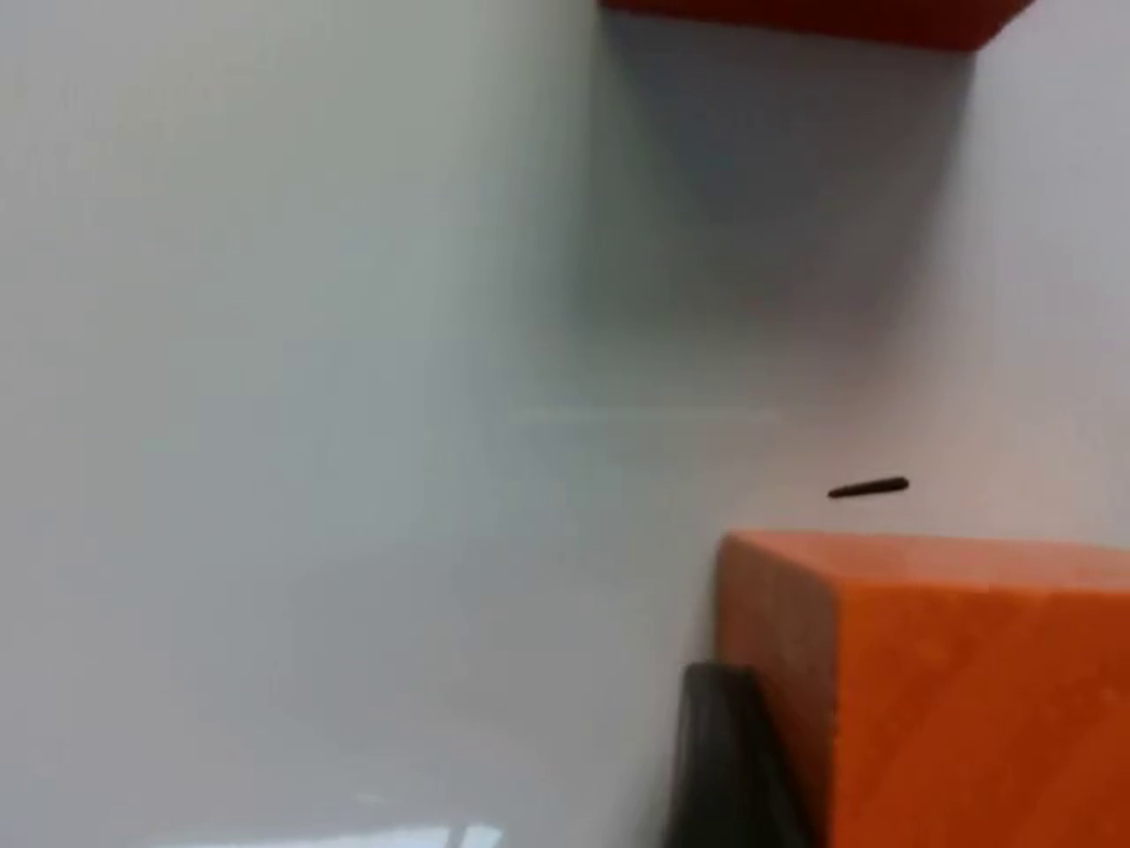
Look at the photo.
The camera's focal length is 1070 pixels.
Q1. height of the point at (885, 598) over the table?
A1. around 4.6 centimetres

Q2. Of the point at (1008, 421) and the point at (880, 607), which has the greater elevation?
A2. the point at (880, 607)

